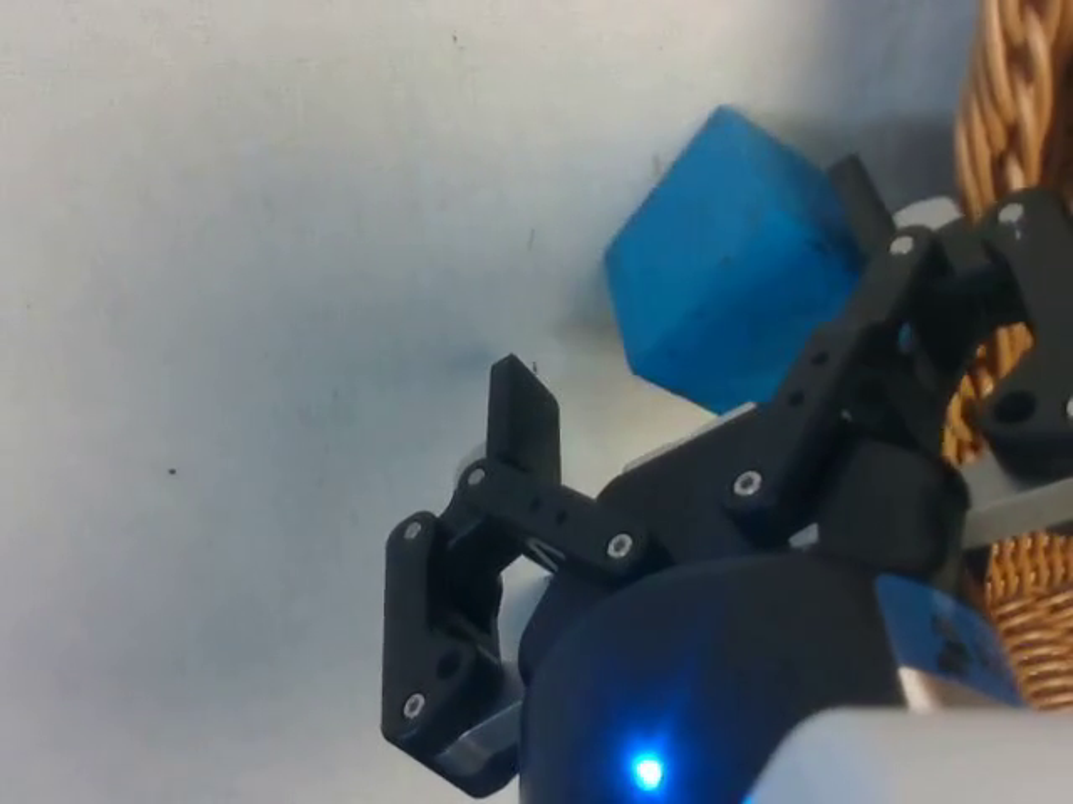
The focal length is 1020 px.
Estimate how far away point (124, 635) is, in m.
0.358
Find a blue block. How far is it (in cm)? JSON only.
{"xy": [731, 277], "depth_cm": 21.4}
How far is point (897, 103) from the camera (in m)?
0.250
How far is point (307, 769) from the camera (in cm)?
42.2
